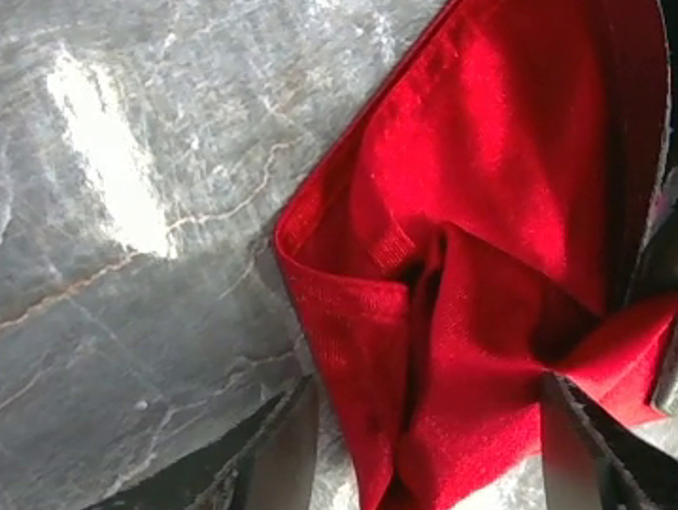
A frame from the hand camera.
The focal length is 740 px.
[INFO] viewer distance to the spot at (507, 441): 16 cm
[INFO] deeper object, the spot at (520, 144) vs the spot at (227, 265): the spot at (520, 144)
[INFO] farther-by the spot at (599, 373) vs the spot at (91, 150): 5 cm
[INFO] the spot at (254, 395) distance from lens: 15 cm
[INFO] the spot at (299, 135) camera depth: 15 cm
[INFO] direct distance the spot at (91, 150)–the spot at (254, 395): 6 cm
